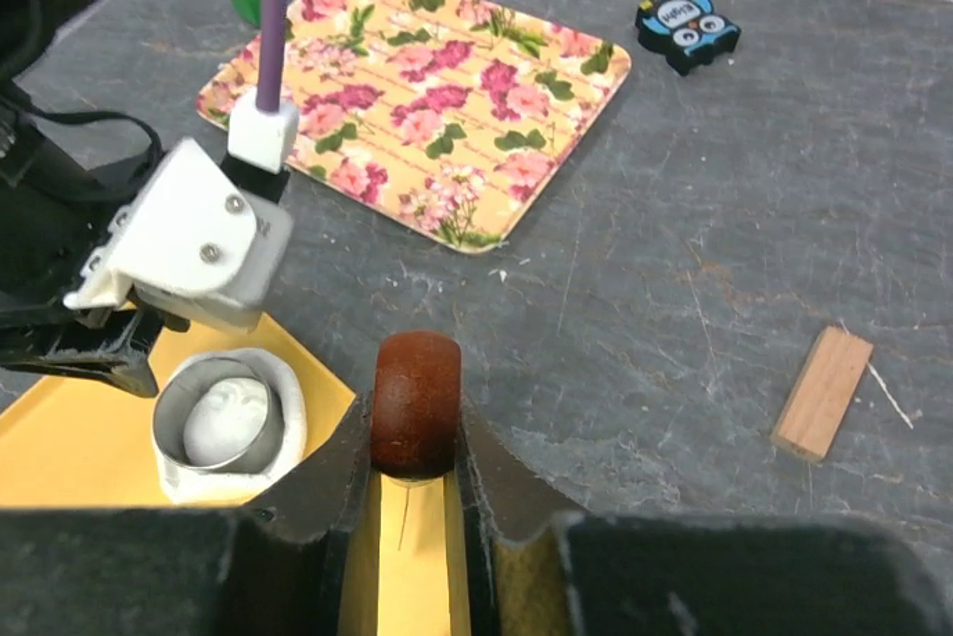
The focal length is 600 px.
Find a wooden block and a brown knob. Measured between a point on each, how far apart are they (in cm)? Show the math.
Wooden block: pixel (822, 392), depth ≈ 32.1 cm
Brown knob: pixel (414, 395), depth ≈ 10.8 cm
Offset in the image plane ≈ 21.9 cm
Depth offset = 32.1 − 10.8 = 21.3 cm
Total distance = √(offset in the image plane² + depth offset²) = √(21.9² + 21.3²) = 30.5 cm
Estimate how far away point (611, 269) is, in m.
0.386
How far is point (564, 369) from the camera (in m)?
0.362
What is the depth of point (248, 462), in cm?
33.4
